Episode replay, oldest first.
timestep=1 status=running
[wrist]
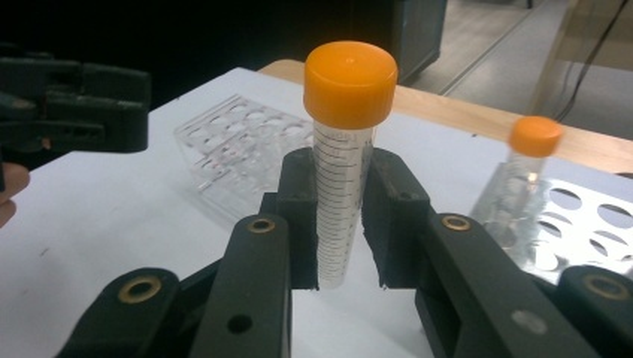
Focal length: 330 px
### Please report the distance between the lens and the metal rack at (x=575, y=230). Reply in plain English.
Roughly 0.171 m.

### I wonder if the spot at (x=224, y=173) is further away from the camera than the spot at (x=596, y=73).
no

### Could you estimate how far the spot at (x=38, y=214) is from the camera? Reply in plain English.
Roughly 0.330 m.

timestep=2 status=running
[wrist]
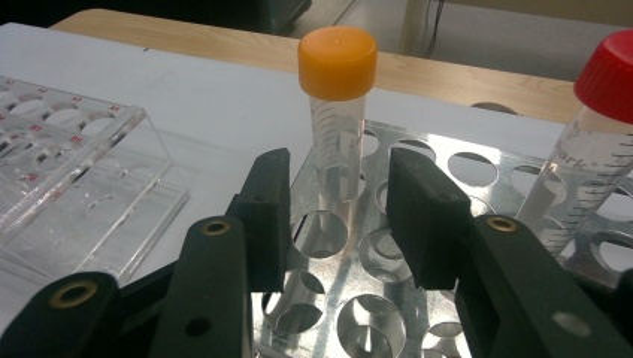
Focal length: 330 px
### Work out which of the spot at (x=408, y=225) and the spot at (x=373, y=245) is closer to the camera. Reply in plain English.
I'd say the spot at (x=408, y=225).

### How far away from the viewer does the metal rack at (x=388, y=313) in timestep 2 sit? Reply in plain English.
Maybe 0.093 m.

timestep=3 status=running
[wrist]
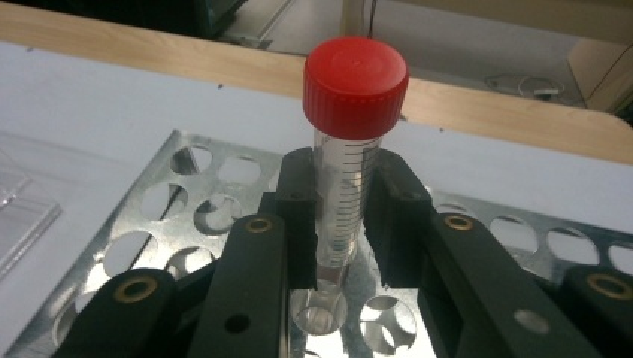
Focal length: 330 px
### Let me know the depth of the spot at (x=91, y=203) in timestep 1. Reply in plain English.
The spot at (x=91, y=203) in timestep 1 sits about 0.335 m away.

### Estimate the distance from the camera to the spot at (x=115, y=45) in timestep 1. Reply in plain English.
The spot at (x=115, y=45) in timestep 1 sits about 0.817 m away.

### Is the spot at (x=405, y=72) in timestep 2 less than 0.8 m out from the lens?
yes

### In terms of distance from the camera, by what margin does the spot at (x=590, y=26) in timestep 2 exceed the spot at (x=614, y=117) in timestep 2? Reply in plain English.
It's 1.758 m farther away.

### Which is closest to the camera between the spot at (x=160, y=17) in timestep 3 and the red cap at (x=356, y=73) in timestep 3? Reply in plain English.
The red cap at (x=356, y=73) in timestep 3 is closest.

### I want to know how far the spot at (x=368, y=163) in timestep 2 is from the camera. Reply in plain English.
Maybe 0.124 m.

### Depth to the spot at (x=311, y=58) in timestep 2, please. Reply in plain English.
0.082 m.

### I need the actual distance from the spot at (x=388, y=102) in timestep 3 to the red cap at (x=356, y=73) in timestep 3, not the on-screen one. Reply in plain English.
Straight line: 0.007 m.

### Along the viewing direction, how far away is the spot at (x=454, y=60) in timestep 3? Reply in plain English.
1.688 m from the camera.

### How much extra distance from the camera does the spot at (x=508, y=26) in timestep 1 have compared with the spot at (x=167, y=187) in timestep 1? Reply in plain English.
The spot at (x=508, y=26) in timestep 1 is 2.122 m farther back.

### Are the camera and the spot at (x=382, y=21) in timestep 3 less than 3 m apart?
yes

